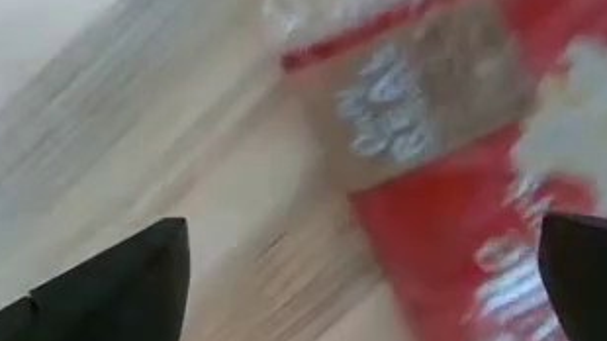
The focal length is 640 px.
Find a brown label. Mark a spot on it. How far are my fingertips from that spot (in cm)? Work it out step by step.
Where the fingertips would meet: pixel (364, 247), depth ≈ 11.0 cm
Brown label: pixel (414, 106), depth ≈ 12.4 cm
Ahead = object depth − fingertip depth = 12.4 − 11.0 = 1.4 cm
Right of the fingertips ≈ 1.1 cm
Down from the fingertips ≈ -2.5 cm
Total distance = √(ahead² + right² + down²) = √(1.4² + 1.1² + (-2.5)²) = 3.1 cm
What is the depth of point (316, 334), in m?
0.133
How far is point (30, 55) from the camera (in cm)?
11.1
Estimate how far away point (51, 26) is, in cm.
11.0
